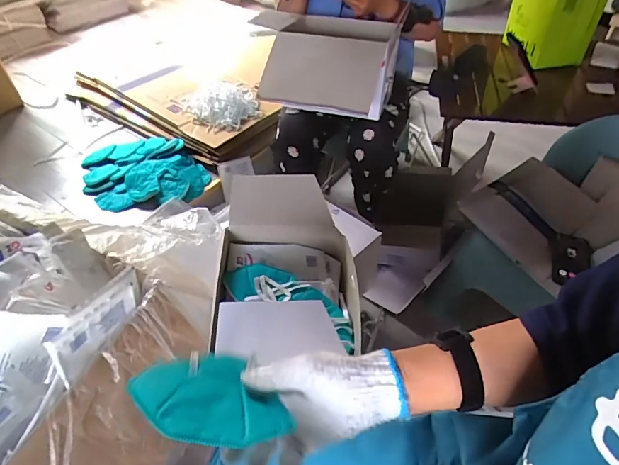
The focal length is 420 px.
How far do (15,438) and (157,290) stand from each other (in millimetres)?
232

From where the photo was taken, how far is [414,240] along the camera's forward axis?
1184mm

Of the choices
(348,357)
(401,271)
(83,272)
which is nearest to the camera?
(348,357)

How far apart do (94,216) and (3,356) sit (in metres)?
1.04

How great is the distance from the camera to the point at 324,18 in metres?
1.18

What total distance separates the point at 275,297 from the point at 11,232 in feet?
1.50

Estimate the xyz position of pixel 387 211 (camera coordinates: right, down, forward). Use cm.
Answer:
(24.1, -6.4, 127.7)

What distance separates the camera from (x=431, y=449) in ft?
1.53

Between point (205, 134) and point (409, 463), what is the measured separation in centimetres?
134.4

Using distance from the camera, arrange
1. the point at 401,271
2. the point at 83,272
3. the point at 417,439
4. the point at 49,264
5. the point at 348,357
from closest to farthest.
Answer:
the point at 348,357 < the point at 417,439 < the point at 49,264 < the point at 83,272 < the point at 401,271

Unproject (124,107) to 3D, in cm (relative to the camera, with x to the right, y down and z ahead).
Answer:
(-78.1, -52.7, 175.0)

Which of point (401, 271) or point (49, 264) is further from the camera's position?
point (401, 271)

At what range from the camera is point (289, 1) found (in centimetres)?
113.4

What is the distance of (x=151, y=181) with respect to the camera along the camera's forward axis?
4.646ft

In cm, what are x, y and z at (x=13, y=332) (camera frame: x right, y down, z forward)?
(-34.2, 11.5, 48.1)

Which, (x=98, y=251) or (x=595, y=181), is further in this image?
(x=595, y=181)

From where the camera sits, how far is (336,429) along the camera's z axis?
15.52 inches

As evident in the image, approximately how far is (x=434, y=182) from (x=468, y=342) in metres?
0.93

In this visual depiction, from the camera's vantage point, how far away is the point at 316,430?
1.319 feet

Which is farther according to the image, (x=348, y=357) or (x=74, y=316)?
(x=74, y=316)

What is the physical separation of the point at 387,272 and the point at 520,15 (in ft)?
3.48

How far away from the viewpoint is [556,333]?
37.7 centimetres

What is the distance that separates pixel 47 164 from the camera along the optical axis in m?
1.60
